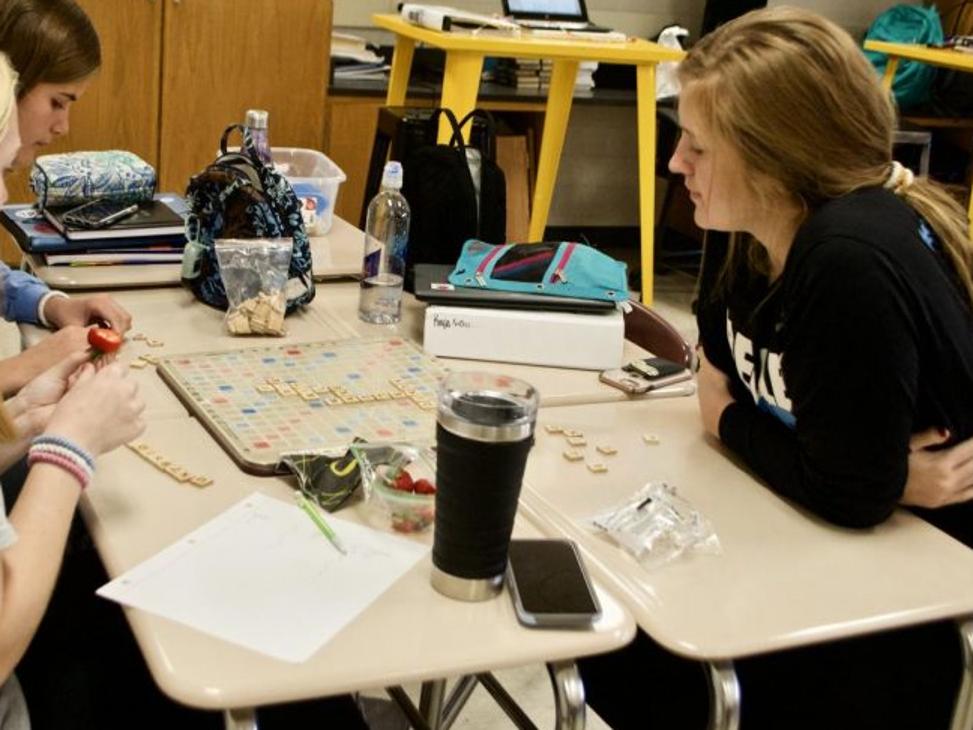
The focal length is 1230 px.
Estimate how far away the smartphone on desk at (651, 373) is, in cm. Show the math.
Endpoints: (604, 383), (688, 366)
Real span ≈ 12.8 cm
Span in pixels = √((688 - 604)² + (383 - 366)²) = 86 px
Depth = focal length × real span / span in pixels = 1230 × 12.8 / 86 = 183.1 cm
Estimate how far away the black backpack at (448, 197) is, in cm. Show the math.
Endpoints: (444, 109), (452, 265)
Real span ≈ 28.9 cm
Span in pixels = √((452 - 444)² + (265 - 109)²) = 156 px
Depth = focal length × real span / span in pixels = 1230 × 28.9 / 156 = 227.9 cm
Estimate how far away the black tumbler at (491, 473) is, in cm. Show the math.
Endpoints: (491, 373), (465, 600)
Real span ≈ 21.4 cm
Span in pixels = √((491 - 465)² + (600 - 373)²) = 228 px
Depth = focal length × real span / span in pixels = 1230 × 21.4 / 228 = 115.4 cm
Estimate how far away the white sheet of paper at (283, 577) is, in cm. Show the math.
Endpoints: (99, 594), (427, 547)
Real span ≈ 32.2 cm
Span in pixels = √((427 - 99)² + (594 - 547)²) = 331 px
Depth = focal length × real span / span in pixels = 1230 × 32.2 / 331 = 119.7 cm
